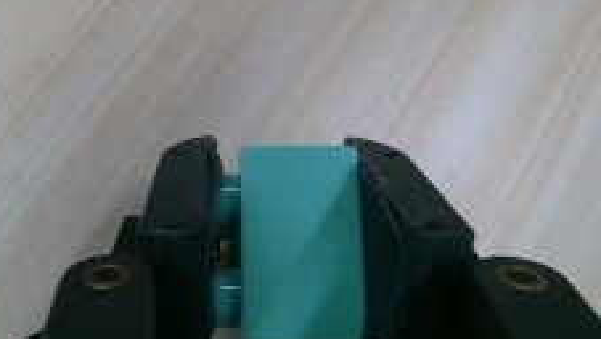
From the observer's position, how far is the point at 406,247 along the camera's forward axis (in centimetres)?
7.7

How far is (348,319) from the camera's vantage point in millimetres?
89

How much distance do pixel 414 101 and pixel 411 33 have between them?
1.8cm

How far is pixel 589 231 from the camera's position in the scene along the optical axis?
0.137 meters

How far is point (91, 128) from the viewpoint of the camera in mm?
121

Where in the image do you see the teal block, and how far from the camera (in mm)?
(300, 244), 91 mm

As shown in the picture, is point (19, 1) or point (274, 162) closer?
point (274, 162)

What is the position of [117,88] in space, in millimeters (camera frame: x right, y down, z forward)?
(-41, -18, 124)

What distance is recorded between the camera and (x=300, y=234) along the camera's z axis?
0.091m

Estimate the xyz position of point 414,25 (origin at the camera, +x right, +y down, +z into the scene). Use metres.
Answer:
(0.027, -0.035, 0.142)

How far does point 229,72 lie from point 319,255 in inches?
2.22

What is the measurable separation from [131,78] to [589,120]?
0.108 meters

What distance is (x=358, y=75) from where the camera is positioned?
13.6 cm

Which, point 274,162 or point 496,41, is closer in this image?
point 274,162

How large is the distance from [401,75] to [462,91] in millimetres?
15

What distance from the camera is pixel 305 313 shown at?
8.9cm

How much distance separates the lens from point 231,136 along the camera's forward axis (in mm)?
127

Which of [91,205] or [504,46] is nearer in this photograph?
[91,205]
